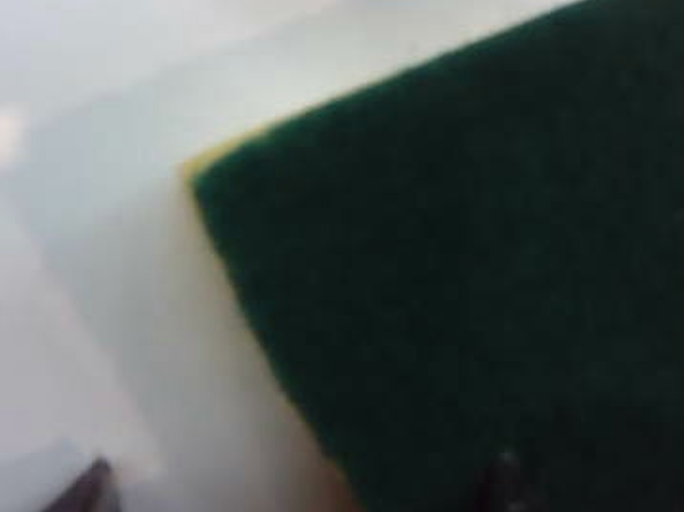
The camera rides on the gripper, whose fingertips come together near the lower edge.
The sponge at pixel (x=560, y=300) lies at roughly 10.6 cm from the camera.
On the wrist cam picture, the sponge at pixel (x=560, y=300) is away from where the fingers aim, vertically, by 1.1 cm up.
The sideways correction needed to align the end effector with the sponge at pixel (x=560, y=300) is 3.1 cm right.
